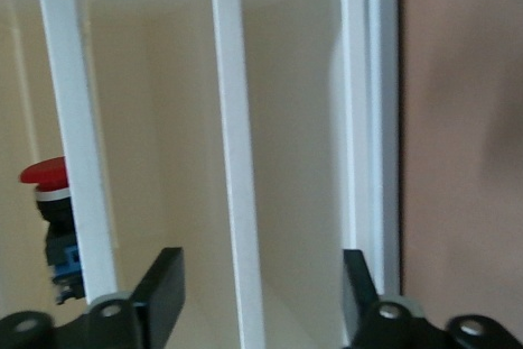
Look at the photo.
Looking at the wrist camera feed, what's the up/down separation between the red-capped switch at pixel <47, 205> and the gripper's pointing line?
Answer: up 1.0 cm
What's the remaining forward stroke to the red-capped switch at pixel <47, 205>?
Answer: approximately 6.8 cm
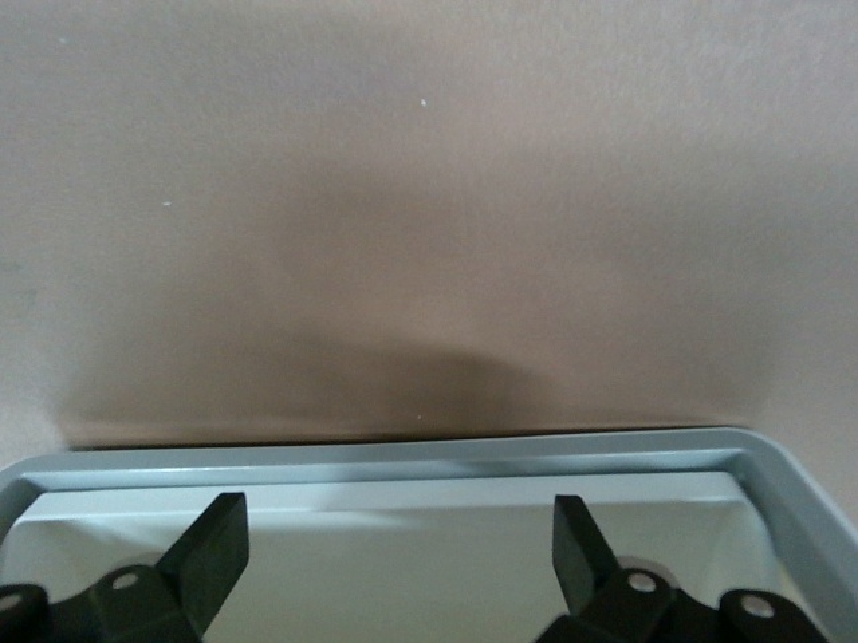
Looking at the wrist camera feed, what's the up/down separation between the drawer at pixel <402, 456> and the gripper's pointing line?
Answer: up 1.4 cm
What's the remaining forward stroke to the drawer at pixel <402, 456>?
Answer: approximately 2.3 cm
